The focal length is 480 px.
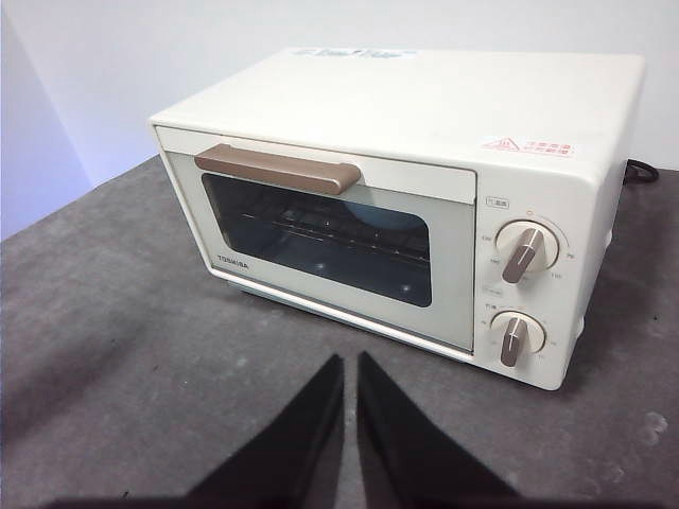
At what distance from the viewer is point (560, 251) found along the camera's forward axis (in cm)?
27.8

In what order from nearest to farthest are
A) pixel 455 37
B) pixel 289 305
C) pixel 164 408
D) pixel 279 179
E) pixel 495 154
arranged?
pixel 495 154, pixel 279 179, pixel 164 408, pixel 289 305, pixel 455 37

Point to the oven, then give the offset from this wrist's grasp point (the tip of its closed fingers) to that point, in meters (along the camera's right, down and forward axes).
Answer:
[403,190], offset (0.036, -0.071, 0.192)

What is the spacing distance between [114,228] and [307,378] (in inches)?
16.73

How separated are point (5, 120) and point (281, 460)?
50.29 inches

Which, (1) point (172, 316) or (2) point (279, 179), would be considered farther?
(1) point (172, 316)

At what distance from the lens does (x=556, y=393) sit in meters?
0.379

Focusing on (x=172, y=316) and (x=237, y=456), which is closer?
(x=237, y=456)

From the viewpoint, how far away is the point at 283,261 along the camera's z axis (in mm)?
449

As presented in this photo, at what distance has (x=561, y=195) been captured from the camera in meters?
0.258

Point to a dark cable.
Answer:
[637, 169]

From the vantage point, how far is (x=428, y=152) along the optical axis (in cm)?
29.3

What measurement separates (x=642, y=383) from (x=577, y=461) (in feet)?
0.307

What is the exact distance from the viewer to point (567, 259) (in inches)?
10.96

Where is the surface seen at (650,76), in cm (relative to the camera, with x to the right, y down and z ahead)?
(35.5, -20.7, 56.1)

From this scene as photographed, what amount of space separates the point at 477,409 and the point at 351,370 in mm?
111

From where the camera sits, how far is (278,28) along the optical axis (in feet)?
2.474

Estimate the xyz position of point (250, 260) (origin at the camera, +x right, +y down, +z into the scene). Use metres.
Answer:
(-0.096, 0.007, 0.473)

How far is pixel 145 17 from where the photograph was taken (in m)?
0.866
